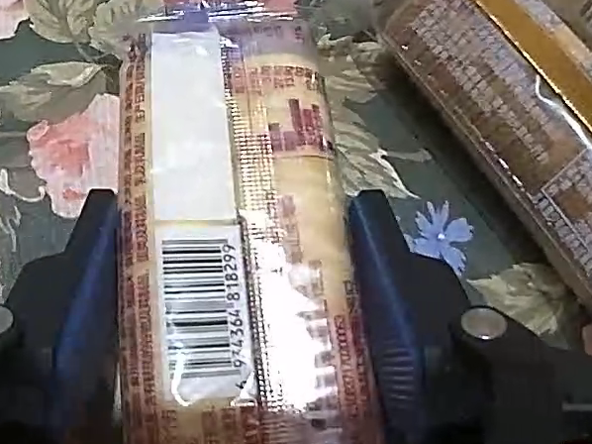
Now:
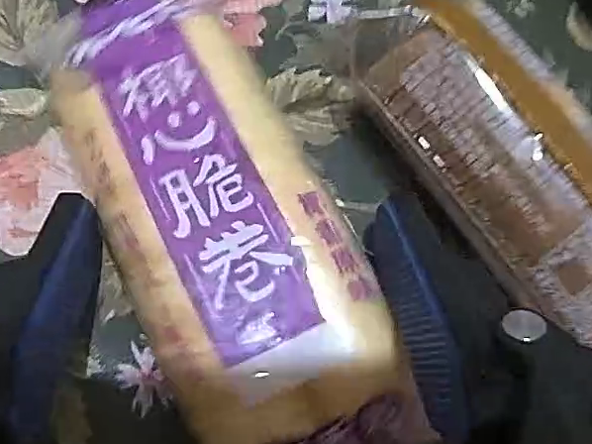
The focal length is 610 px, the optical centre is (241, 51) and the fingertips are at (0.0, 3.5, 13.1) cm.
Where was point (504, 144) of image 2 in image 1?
[506, 81]
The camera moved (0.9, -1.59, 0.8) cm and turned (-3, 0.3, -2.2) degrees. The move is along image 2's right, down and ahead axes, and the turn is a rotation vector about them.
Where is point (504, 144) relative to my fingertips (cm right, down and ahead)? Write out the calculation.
Same point in image 1: (506, 81)
Lens distortion: significant, but it mostly cancels in the depth
Without the rotation = (506, 81) rotated by (3, -0.3, 2.2) degrees = (501, 59)
Parallax in y = 59 - 144 = -85 px
Pixels from centre = 59 - 51 = 8 px
Depth = (focal length · move down - pixels from centre · move ahead) / parallax = (610 · (-1.59) - 8 · 0.8) / (-85) = (-969.9 - 6.4) / (-85) = -976.3 / (-85) = 11.5 cm
Right of the camera ≈ 5.4 cm
Down from the camera ≈ 1.9 cm
Offset = (right, down, depth) - fingertips = (5.4, 1.9, 11.5) - (0.0, 3.5, 13.1) = (5.4, -1.6, -1.6) cm
Is that point where the fingertips would close? no
